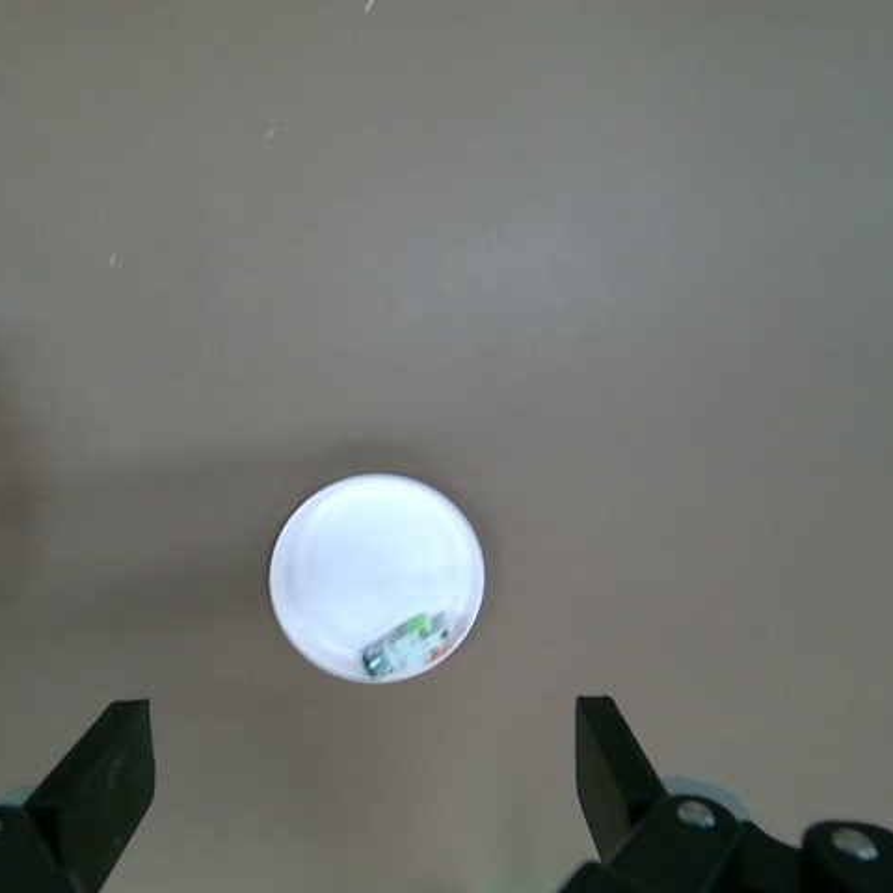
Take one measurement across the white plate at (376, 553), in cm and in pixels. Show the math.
True size ≈ 18.7 cm
Opposite edges: (270, 578), (484, 578)
Size in pixels = 484 - 270 = 214 px
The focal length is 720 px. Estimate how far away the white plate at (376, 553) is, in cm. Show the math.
Depth = focal length × true size / size in pixels = 720 × 18.7 / 214 = 62.9 cm
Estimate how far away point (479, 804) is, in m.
0.673
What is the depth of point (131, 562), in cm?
63.4
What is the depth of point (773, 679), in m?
0.660
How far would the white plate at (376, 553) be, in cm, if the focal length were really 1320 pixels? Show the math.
Depth = focal length × true size / size in pixels = 1320 × 18.7 / 214 = 115.3 cm
